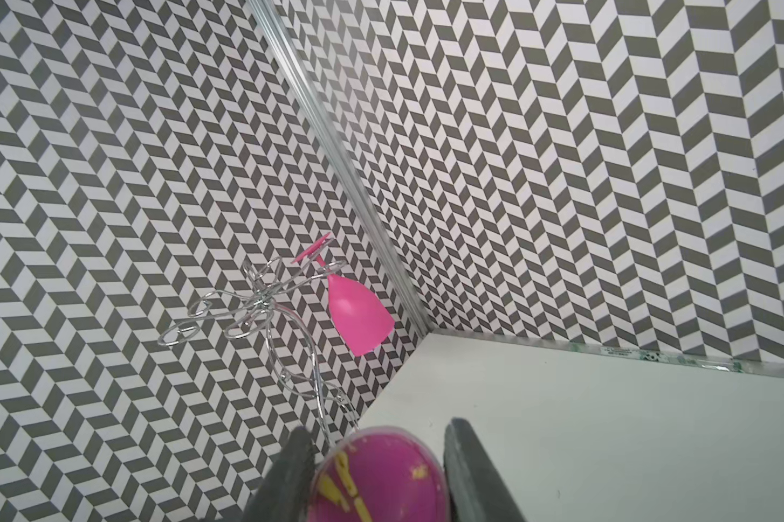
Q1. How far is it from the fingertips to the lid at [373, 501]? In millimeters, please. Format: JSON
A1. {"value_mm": 16}

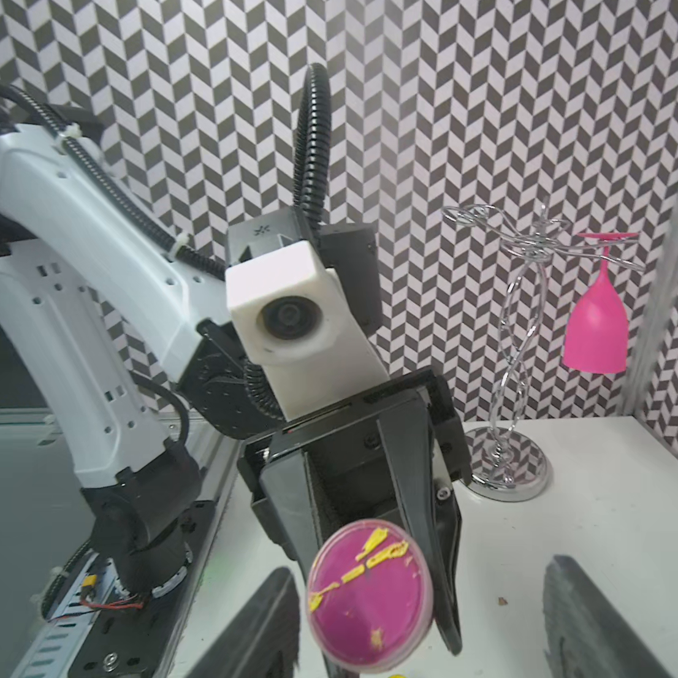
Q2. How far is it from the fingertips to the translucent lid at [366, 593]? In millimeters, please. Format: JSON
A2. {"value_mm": 22}

